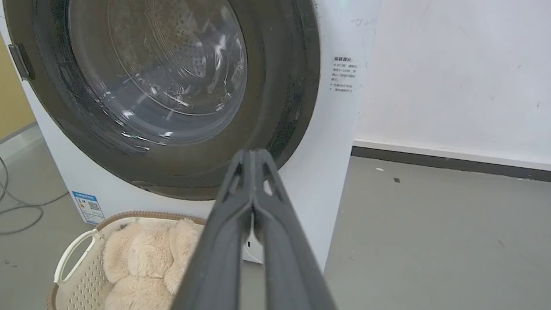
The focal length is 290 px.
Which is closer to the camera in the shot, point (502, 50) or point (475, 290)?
point (475, 290)

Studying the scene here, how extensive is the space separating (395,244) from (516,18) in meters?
0.638

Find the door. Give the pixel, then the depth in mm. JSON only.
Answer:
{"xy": [155, 51], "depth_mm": 452}

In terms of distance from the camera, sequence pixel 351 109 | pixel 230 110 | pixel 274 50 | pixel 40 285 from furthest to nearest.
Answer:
1. pixel 40 285
2. pixel 230 110
3. pixel 351 109
4. pixel 274 50

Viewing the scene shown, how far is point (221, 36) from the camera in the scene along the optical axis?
1.334 feet

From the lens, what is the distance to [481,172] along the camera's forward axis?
1.003 metres

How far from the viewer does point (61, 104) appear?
46.1 cm

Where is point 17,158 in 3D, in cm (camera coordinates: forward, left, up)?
(98.7, 98.2, -1.7)

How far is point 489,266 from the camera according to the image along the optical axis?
2.354 ft

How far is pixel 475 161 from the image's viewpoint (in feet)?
3.186

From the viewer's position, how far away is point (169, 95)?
0.489m

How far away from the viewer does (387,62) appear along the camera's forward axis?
2.774 feet

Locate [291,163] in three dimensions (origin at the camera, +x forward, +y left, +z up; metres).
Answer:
(0.473, -0.026, -0.013)

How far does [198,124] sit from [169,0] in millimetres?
198

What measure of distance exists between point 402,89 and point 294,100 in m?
0.641

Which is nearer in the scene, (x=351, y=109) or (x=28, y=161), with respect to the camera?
(x=351, y=109)

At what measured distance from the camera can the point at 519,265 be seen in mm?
724

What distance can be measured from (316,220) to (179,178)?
0.259 meters
